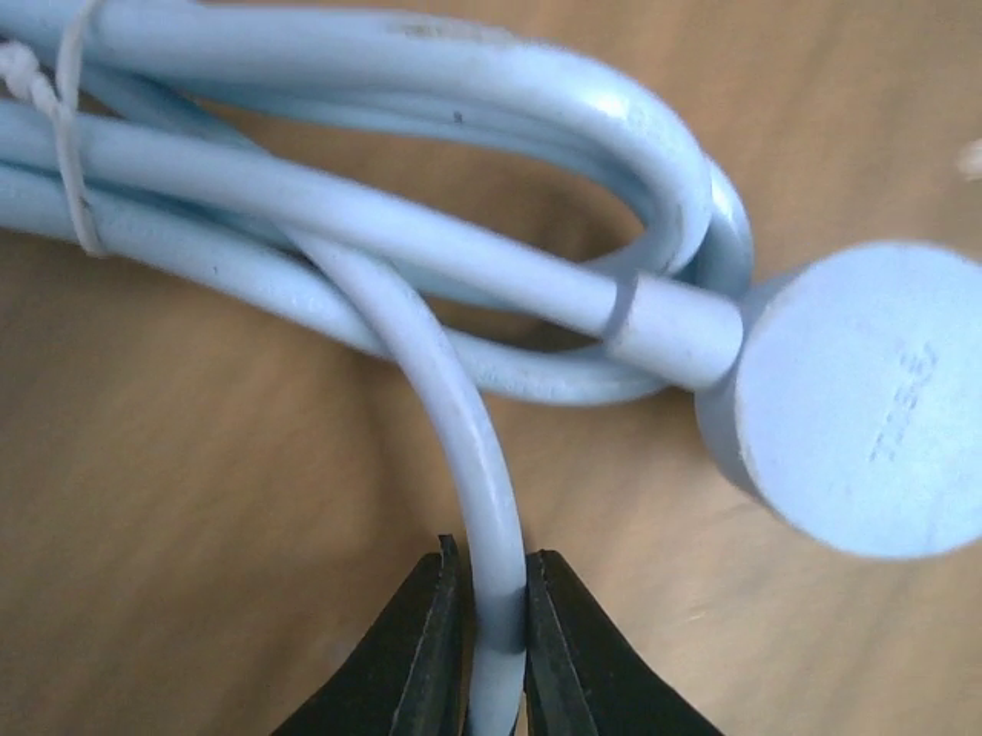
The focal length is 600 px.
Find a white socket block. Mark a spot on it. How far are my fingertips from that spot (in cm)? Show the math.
Where the fingertips would meet: at (493, 590), depth ≈ 9.5 cm
White socket block: at (844, 417), depth ≈ 6.9 cm
Forward = object depth − fingertip depth = 6.9 − 9.5 = -2.6 cm
Right of the fingertips ≈ 4.0 cm
Down from the fingertips ≈ -2.9 cm
Total distance = √(forward² + right² + down²) = √((-2.6)² + 4.0² + (-2.9)²) = 5.6 cm
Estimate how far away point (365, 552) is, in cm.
9.5
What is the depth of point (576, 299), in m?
0.07
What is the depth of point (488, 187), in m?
0.10
